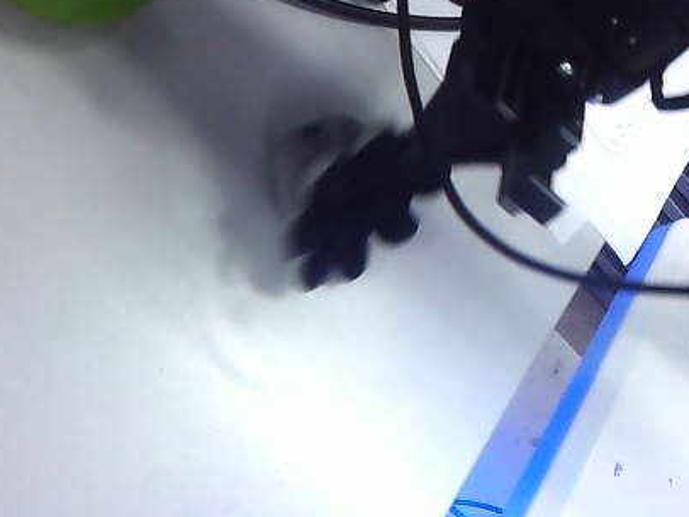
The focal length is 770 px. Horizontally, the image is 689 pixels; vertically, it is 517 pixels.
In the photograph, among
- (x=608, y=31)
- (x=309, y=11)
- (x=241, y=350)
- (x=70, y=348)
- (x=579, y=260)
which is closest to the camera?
(x=608, y=31)

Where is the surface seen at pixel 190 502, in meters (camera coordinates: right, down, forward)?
(-0.063, 0.102, 0.328)

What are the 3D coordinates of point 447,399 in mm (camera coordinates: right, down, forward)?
(53, 72, 392)

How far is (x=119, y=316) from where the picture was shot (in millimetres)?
331

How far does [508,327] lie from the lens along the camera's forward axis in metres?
0.42

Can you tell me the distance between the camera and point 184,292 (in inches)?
13.58

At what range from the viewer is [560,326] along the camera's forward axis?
437 mm

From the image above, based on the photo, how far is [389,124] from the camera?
411 mm

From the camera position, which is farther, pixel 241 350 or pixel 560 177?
pixel 560 177

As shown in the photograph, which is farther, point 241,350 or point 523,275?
point 523,275

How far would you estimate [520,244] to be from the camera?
0.43 m

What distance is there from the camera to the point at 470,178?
1.404ft

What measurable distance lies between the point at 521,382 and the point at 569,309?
5.8cm

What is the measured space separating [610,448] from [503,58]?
25.9 cm

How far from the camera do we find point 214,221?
1.172ft

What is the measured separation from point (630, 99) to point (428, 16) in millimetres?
163

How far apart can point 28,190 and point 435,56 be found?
22.7 centimetres

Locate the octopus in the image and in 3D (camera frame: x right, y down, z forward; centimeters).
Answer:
(306, 155), at (-1.9, -5.1, 38.5)
